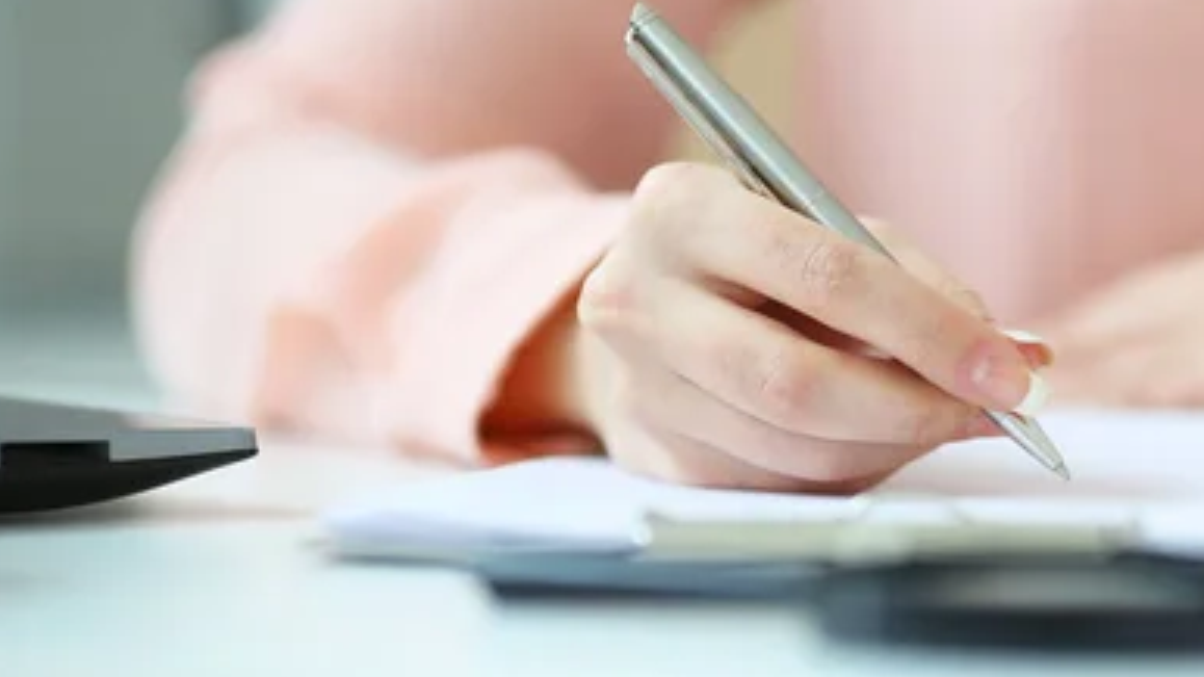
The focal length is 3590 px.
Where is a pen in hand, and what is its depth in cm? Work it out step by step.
Pixel: (775, 173)
Edge pixels: (631, 17), (1068, 472)
Size in pixels = √((1068 − 631)² + (472 − 17)²) = 631 px
True size ≈ 12.6 cm
Distance from the camera = focal length × true size ÷ size in pixels = 3590 × 12.6 ÷ 631 = 71.7 cm
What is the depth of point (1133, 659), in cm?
54.6
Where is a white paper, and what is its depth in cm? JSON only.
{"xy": [1111, 478], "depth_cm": 72.6}
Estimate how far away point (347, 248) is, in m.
0.910
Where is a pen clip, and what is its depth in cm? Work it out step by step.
Pixel: (700, 123)
Edge pixels: (628, 45), (778, 201)
Size in pixels = √((778 − 628)² + (201 − 45)²) = 216 px
True size ≈ 4.3 cm
Distance from the camera = focal length × true size ÷ size in pixels = 3590 × 4.3 ÷ 216 = 71.5 cm
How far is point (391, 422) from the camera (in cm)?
85.7
